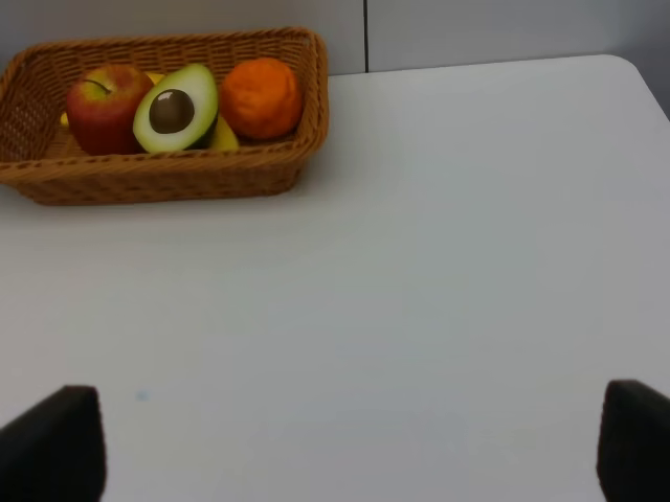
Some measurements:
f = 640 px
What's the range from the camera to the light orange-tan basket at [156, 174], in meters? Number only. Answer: 0.502
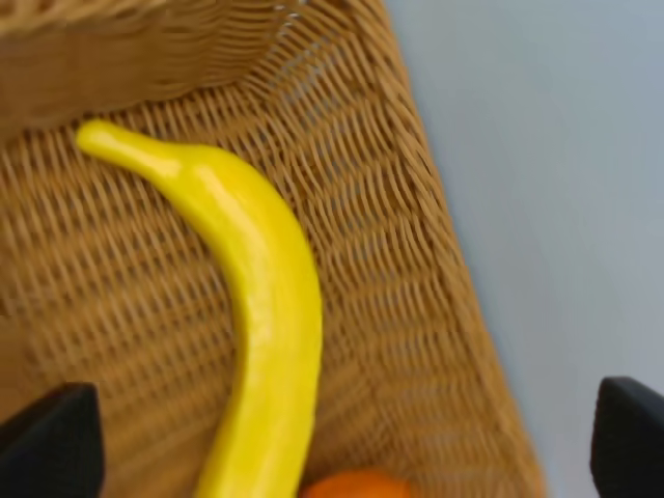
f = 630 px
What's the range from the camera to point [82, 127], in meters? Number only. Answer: 0.238
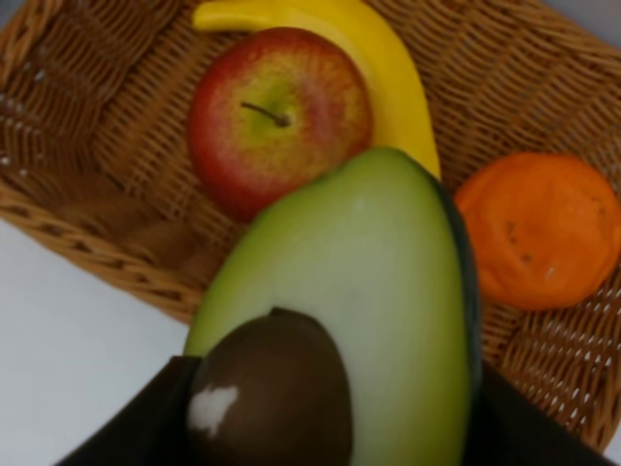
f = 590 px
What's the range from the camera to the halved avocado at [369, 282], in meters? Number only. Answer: 0.087
